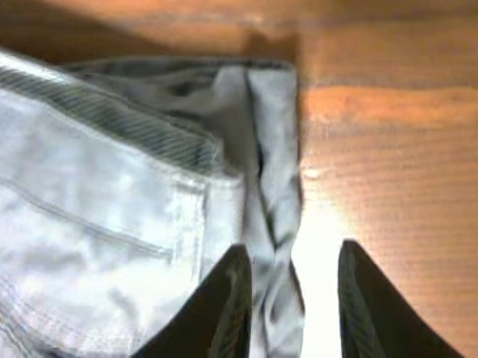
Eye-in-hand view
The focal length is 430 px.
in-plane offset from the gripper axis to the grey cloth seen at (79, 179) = 9.7 cm left, 3.3 cm down
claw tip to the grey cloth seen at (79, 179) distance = 13.7 cm
